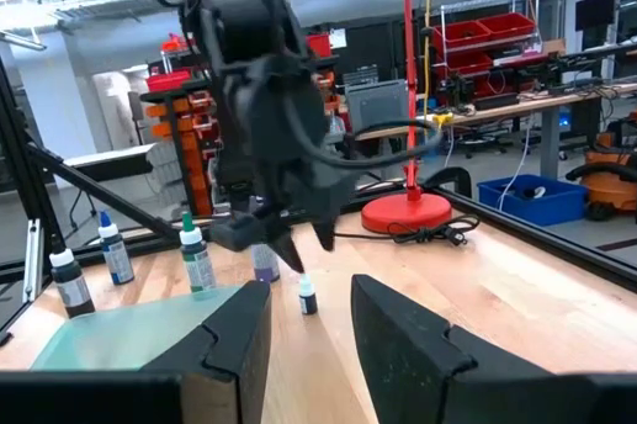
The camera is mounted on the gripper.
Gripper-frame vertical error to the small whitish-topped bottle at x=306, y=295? Down: 18.2 centimetres
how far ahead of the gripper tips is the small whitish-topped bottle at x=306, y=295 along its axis Approximately 29.9 centimetres
